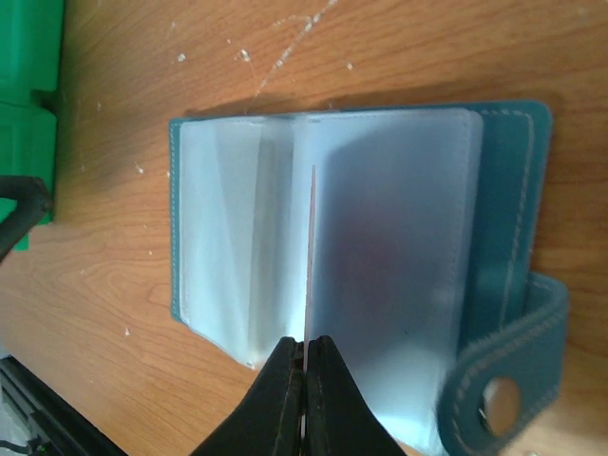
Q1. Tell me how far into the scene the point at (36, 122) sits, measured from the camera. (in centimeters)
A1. 28.1 cm

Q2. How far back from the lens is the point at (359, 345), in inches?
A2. 4.4 in

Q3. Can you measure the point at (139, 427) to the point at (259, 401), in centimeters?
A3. 24.8 cm

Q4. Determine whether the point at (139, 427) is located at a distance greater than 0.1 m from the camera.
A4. Yes

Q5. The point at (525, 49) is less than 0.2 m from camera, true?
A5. Yes

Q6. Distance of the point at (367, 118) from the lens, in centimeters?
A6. 10.7 cm

